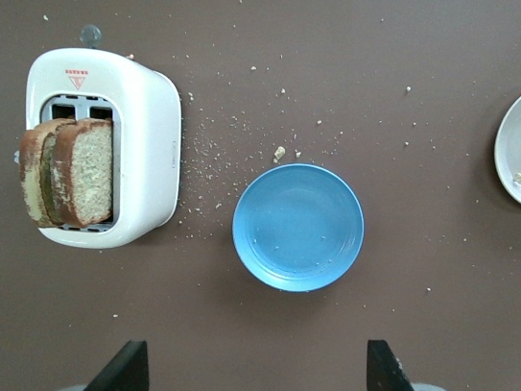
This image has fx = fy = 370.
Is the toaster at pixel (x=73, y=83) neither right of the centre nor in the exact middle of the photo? Yes.
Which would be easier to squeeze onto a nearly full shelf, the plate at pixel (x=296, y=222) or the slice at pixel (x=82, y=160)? The slice.
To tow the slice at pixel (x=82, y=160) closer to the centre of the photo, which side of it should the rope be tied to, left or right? Right.
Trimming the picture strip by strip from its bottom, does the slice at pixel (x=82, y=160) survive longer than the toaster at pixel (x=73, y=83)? No.
